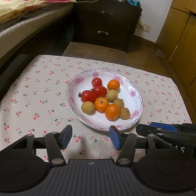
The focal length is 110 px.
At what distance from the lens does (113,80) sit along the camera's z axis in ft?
0.940

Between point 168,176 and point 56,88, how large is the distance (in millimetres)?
290

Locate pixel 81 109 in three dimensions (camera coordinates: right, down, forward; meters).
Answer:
(-0.035, 0.024, 0.237)

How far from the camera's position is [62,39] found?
71.4 cm

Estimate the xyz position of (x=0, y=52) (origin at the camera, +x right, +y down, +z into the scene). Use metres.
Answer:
(-0.240, -0.117, 0.183)

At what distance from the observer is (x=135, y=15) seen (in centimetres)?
72.9

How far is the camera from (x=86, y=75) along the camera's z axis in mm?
298

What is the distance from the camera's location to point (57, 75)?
12.30 inches

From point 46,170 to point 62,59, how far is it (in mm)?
373

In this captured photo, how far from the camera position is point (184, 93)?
0.741 meters

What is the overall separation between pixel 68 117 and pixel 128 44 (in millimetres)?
990

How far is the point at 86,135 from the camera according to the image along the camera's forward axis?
22.0 centimetres

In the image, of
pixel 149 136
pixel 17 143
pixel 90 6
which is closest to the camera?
pixel 17 143

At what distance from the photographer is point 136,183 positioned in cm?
4.1

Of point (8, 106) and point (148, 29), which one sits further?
point (148, 29)

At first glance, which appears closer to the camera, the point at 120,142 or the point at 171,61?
the point at 120,142

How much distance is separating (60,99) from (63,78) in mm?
78

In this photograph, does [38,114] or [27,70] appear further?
[27,70]

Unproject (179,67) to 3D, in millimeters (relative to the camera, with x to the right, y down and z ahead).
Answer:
(753, -281, 813)

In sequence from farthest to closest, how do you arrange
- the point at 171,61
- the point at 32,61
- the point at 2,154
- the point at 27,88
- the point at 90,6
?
the point at 171,61 > the point at 90,6 > the point at 32,61 > the point at 27,88 > the point at 2,154

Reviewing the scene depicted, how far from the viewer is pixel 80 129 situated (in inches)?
8.88

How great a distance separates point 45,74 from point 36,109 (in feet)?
0.416

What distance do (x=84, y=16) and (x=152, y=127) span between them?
38.75 inches
